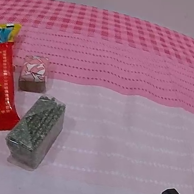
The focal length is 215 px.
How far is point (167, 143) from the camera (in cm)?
23.3
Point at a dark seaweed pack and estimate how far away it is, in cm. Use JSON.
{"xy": [36, 130], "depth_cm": 17.9}
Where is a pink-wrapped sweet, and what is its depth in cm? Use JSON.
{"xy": [34, 74], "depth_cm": 23.9}
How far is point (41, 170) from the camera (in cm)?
19.3
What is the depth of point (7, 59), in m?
0.23
